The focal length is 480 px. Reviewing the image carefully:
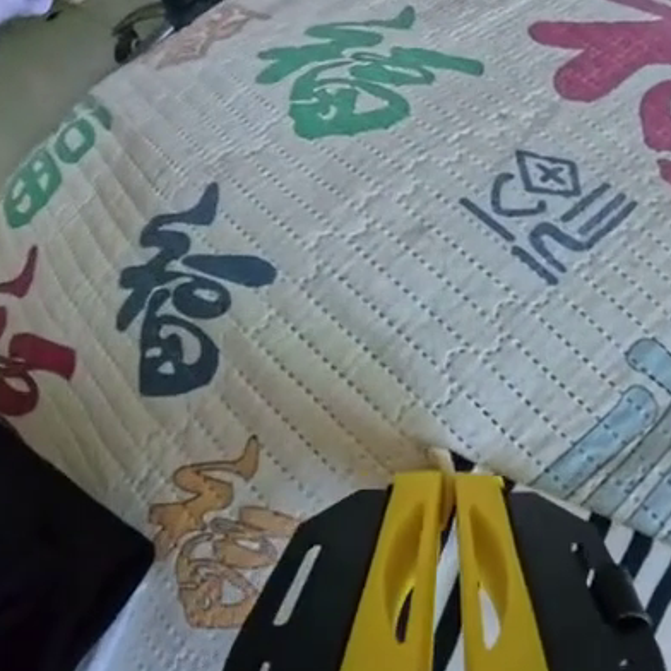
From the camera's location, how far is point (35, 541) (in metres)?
0.145

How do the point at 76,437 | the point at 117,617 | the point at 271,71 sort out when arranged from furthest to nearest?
the point at 271,71 > the point at 76,437 > the point at 117,617

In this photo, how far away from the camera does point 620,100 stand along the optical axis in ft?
0.686

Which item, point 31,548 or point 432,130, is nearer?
point 31,548

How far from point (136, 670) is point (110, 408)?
10.8 centimetres

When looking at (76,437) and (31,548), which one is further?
(76,437)

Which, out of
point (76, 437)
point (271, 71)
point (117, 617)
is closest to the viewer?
point (117, 617)

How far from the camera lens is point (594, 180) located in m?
0.192

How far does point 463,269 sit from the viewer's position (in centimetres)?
18.3

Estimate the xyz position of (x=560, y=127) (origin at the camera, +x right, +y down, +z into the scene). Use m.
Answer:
(0.098, -0.105, 0.209)

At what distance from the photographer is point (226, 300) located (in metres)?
0.200

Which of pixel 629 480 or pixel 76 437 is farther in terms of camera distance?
pixel 76 437

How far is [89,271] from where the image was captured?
0.750 ft

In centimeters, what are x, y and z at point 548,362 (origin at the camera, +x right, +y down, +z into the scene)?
(7.5, 0.7, 16.1)

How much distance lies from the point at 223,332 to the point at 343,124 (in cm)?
11.2

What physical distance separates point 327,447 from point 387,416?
0.078 feet

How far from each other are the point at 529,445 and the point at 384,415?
2.06 inches

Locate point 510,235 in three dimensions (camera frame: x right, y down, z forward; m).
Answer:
(0.067, -0.042, 0.186)

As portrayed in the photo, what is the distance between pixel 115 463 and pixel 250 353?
0.238 ft

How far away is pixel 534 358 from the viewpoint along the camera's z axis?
16.3cm

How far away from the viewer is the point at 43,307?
0.231 metres

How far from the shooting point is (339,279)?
0.632ft

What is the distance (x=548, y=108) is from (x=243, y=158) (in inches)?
5.63
